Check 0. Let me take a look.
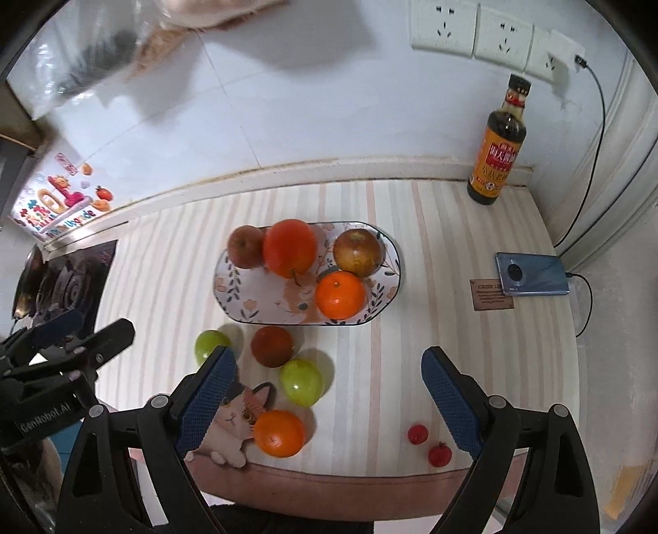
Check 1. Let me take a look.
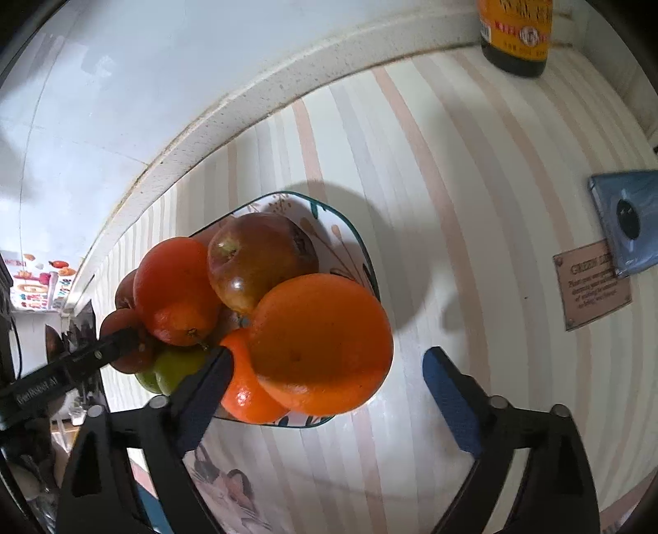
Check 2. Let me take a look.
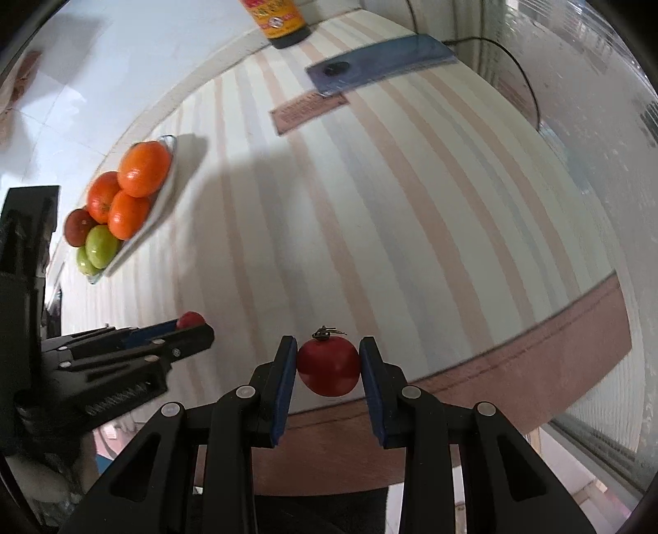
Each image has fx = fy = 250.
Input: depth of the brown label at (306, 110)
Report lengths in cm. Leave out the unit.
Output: 20.6
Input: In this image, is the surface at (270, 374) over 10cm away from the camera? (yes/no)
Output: no
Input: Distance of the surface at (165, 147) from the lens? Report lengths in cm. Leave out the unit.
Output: 19.7
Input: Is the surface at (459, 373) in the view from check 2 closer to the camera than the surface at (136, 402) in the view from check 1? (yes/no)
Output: yes
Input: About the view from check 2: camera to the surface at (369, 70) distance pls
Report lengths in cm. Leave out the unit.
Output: 18.6
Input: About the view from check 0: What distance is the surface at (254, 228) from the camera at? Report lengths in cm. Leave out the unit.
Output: 35.4
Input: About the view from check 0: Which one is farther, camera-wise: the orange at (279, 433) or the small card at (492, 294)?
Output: small card
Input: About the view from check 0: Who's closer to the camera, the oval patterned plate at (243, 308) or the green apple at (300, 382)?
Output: green apple
